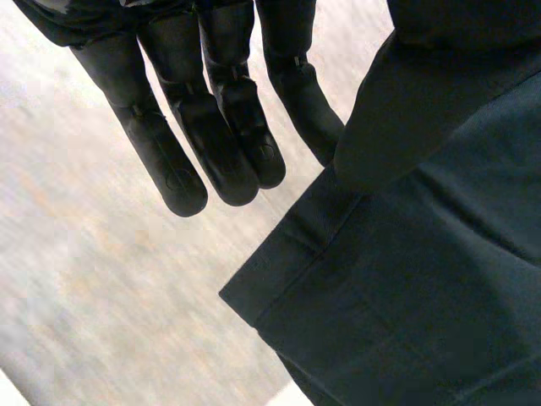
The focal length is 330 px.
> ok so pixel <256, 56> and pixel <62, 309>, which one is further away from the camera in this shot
In this photo, of pixel <256, 56> and pixel <62, 309>, the more distant one is pixel <256, 56>.
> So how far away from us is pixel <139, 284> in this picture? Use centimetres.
Pixel <139, 284> is at a depth of 62.9 cm.
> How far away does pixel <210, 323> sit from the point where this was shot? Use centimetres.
Along the camera's viewing axis, pixel <210, 323> is 65.0 cm out.
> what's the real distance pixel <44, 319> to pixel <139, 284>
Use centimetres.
Pixel <44, 319> and pixel <139, 284> sit about 17.1 cm from each other.
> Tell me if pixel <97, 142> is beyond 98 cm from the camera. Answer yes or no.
No
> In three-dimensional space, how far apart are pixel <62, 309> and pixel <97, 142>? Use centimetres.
The real-world distance between pixel <62, 309> and pixel <97, 142> is approximately 31.7 cm.
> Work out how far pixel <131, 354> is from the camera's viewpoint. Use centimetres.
The depth at pixel <131, 354> is 61.8 cm.
